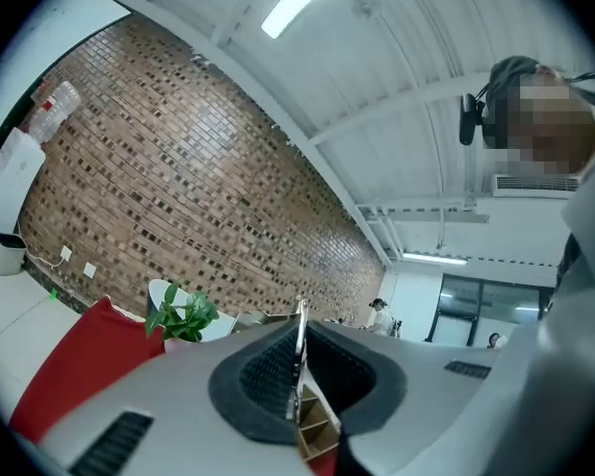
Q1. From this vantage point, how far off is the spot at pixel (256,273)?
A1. Depth: 181.2 centimetres.

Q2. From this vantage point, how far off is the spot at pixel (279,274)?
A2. Depth: 202.3 centimetres.

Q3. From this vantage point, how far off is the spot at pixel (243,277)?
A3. Depth: 172.0 centimetres.

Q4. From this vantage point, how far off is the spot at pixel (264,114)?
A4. Depth: 171.3 centimetres.

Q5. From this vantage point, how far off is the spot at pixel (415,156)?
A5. Depth: 182.0 centimetres.

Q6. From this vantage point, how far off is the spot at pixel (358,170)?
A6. Depth: 262.0 centimetres.

